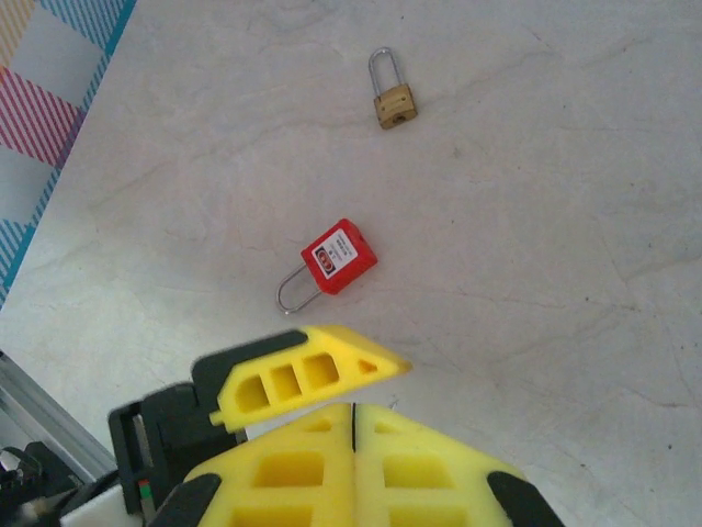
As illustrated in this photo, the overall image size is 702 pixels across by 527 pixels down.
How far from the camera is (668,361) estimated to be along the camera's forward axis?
23.4 centimetres

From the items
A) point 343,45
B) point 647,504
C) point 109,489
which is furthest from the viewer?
point 343,45

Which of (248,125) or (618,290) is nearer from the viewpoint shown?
(618,290)

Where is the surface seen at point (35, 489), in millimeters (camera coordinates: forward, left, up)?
(414, 300, -217)

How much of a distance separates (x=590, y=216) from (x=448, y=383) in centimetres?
13.9

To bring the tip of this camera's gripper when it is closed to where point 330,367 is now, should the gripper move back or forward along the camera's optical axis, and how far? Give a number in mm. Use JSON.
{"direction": "forward", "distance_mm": 55}

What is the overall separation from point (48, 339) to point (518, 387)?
19.38 inches

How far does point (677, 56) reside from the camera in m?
0.27

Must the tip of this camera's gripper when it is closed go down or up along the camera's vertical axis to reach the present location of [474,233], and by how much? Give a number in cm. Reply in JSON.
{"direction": "up", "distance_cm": 5.7}

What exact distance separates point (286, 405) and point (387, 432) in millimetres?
67

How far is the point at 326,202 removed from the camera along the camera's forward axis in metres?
0.36

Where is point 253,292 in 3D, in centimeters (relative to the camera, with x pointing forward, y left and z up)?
(36.9, 7.9, -2.4)

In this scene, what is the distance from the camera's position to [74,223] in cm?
50.9

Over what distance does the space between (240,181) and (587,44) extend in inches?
11.64

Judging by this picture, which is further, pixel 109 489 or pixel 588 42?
pixel 588 42

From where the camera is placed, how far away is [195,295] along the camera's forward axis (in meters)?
0.40

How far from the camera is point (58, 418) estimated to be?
44.6 centimetres

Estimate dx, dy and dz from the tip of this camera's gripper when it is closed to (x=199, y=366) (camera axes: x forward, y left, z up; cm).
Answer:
(4.9, 5.0, 0.2)

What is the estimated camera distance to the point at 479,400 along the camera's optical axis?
272mm

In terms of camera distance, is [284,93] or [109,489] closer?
[109,489]

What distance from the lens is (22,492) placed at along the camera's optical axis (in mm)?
413

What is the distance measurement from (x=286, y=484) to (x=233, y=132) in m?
0.40

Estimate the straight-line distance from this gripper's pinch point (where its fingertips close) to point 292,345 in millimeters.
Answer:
55

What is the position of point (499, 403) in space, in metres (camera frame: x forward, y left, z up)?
(0.267, -0.096, -0.086)

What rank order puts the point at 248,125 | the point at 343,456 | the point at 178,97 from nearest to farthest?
the point at 343,456
the point at 248,125
the point at 178,97

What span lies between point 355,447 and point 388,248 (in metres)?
0.26

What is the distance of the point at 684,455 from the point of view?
0.732 feet
